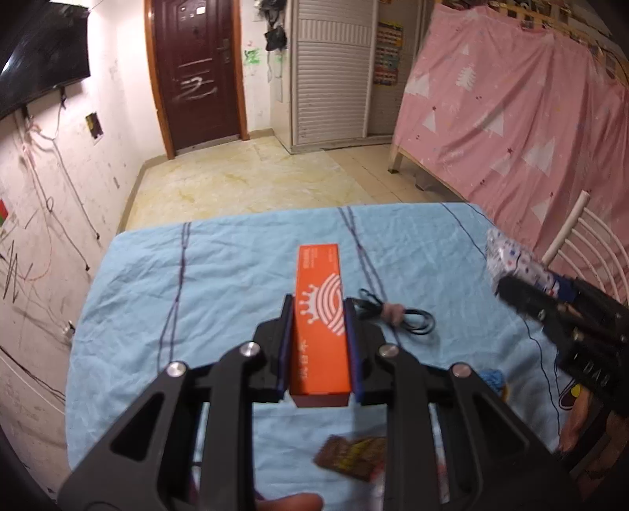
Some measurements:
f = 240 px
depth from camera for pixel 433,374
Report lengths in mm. 68 mm
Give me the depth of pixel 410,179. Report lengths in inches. 72.7 in
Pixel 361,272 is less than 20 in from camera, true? Yep
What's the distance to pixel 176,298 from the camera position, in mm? 210 mm
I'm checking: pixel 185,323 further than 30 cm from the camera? Nope
